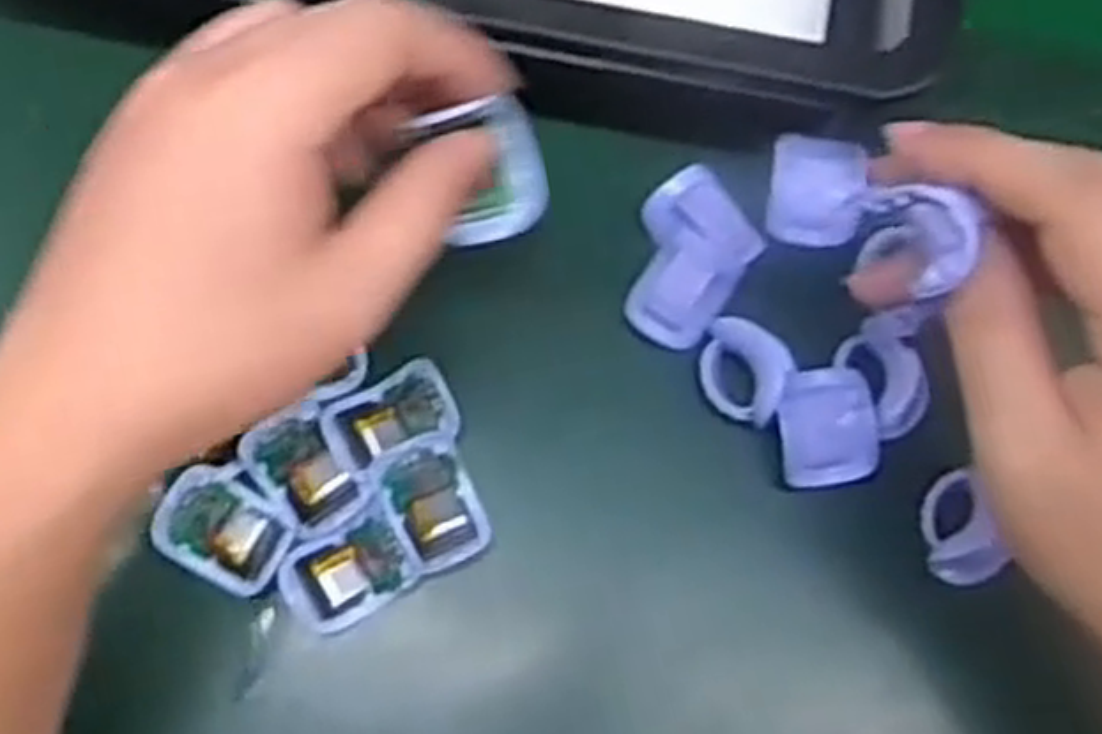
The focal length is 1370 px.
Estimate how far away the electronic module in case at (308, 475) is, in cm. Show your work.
Endpoints: (274, 417), (329, 525)
Actual size ≈ 4.0 cm
Size in the image = sqrt((329 - 274)^2 + (525 - 417)^2) = 121 px
Distance = focal length * actual size / size in the image = 1370 * 4.0 / 121 = 45.3 cm
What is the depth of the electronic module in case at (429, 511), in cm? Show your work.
Endpoints: (406, 452), (462, 565)
Actual size ≈ 4.1 cm
Size in the image = sqrt((462 - 406)^2 + (565 - 452)^2) = 126 px
Distance = focal length * actual size / size in the image = 1370 * 4.1 / 126 = 44.6 cm
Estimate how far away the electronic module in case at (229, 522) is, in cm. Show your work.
Endpoints: (163, 493), (283, 558)
Actual size ≈ 4.4 cm
Size in the image = sqrt((283 - 163)^2 + (558 - 493)^2) = 136 px
Distance = focal length * actual size / size in the image = 1370 * 4.4 / 136 = 44.3 cm
